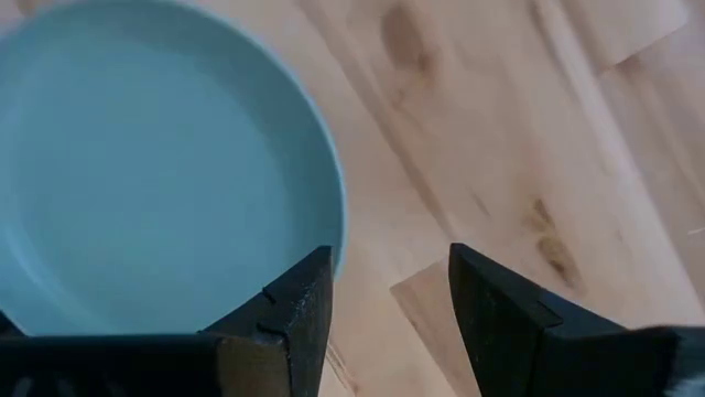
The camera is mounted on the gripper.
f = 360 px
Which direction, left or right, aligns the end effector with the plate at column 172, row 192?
left
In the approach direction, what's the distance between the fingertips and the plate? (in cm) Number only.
7.4
